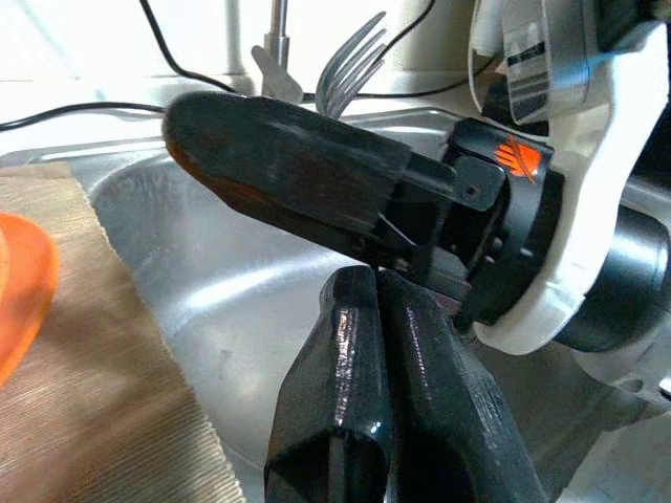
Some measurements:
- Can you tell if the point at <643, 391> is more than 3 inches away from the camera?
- Yes.
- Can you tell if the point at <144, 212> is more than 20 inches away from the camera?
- No.
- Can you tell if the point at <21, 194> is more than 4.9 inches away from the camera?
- Yes.
